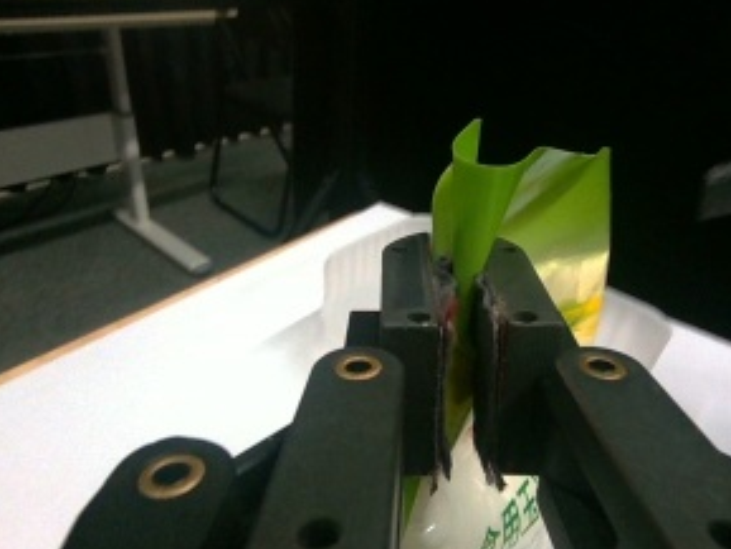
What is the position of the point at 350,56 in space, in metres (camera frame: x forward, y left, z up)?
(1.394, 0.037, 0.556)

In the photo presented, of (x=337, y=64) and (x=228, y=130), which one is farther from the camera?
(x=228, y=130)

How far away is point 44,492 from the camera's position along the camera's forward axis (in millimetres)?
348

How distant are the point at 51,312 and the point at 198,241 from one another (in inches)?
20.40

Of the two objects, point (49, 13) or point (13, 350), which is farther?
point (13, 350)

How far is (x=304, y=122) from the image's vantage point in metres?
1.545

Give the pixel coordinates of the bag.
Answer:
(532, 208)

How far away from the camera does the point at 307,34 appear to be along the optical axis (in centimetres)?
141.9

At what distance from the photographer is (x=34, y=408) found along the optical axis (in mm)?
403

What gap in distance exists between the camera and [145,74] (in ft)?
7.379

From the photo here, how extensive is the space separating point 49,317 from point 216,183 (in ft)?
3.070

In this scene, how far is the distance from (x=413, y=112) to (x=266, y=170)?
127.5cm

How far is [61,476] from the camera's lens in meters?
0.358

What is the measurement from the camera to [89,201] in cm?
207.6

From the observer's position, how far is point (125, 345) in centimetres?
46.5

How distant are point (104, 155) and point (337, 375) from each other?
1903 mm

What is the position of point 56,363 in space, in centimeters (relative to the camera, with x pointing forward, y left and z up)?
(44.2, 24.0, -6.9)

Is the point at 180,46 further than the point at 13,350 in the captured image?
Yes
